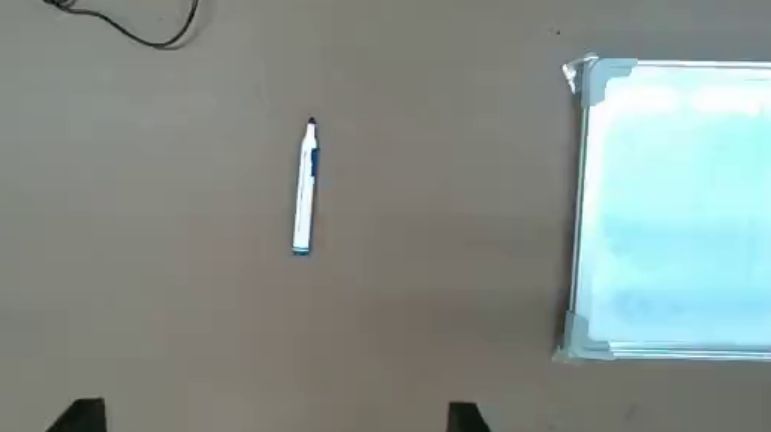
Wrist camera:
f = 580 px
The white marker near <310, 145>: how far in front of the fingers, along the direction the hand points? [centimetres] around 43.2 cm
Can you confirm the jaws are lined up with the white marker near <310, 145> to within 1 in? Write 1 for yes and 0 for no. 0
